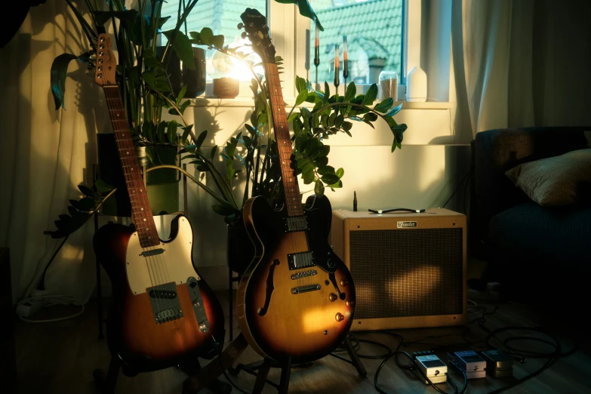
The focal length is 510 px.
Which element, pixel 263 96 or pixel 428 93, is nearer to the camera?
pixel 263 96

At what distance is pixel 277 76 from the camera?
144 centimetres

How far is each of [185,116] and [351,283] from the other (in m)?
1.07

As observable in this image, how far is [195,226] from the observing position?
212 cm

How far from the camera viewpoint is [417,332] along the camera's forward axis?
1757 mm

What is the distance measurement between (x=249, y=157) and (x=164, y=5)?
982mm

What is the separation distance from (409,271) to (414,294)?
85 millimetres

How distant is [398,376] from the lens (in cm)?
142

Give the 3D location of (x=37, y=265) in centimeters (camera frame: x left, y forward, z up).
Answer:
(100, 198, -26)

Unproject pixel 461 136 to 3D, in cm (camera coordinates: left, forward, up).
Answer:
(-79, 244, 29)

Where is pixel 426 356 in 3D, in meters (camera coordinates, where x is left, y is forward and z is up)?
(-0.37, 1.44, -0.45)

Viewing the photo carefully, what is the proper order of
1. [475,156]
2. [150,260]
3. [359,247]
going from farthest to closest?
[475,156] → [359,247] → [150,260]

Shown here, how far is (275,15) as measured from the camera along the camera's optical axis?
2295 mm

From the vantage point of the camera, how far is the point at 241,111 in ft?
7.02

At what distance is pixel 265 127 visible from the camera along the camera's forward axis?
7.18 ft

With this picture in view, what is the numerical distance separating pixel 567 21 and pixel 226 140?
1.71 meters

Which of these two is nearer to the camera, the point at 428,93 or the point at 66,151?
the point at 66,151

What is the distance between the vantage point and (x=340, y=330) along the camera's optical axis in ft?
4.42

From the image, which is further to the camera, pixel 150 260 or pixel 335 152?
pixel 335 152

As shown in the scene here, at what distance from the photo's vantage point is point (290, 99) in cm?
227

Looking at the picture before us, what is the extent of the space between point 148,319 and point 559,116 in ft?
6.97

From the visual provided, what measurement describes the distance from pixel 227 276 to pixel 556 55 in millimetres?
1858

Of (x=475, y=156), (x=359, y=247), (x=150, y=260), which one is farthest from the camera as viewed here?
(x=475, y=156)
